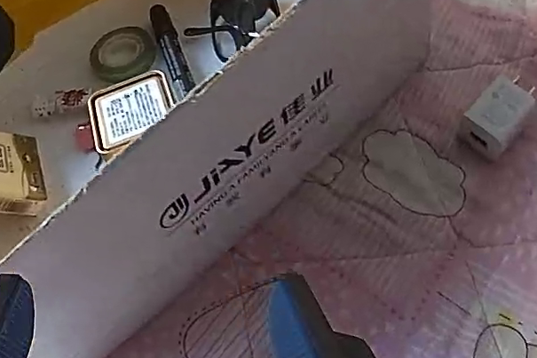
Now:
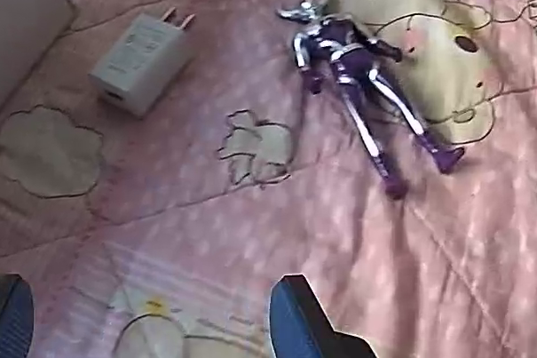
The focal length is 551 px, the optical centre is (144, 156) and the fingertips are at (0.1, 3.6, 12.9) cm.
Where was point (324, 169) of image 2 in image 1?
out of view
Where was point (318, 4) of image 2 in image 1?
out of view
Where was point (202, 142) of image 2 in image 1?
out of view
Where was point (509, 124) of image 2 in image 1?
out of view
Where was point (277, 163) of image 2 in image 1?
out of view
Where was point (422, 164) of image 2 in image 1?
out of view
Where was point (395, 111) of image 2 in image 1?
out of view
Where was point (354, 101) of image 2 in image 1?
out of view
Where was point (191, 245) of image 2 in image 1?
[532, 274]
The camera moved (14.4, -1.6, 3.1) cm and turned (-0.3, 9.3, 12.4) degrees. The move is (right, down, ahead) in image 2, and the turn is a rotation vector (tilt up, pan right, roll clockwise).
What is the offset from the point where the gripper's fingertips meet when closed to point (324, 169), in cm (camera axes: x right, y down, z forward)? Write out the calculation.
Same point in image 1: out of view, so can't triangulate
Estimated depth ≈ 21.4 cm
Right of the camera ≈ 7.3 cm
Down from the camera ≈ 0.5 cm
Offset = (right, down, depth) - fingertips = (7.3, 0.5, 21.4) - (0.1, 3.6, 12.9) = (7.2, -3.1, 8.5) cm
If I closed now, would that point be between the fingertips? no
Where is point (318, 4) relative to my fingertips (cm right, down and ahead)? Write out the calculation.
Same point in image 1: out of view, so can't triangulate
Estimated depth ≈ 24.7 cm
Right of the camera ≈ 8.3 cm
Down from the camera ≈ -7.2 cm
Offset = (right, down, depth) - fingertips = (8.3, -7.2, 24.7) - (0.1, 3.6, 12.9) = (8.2, -10.8, 11.8) cm
If I closed now, would that point be between the fingertips? no
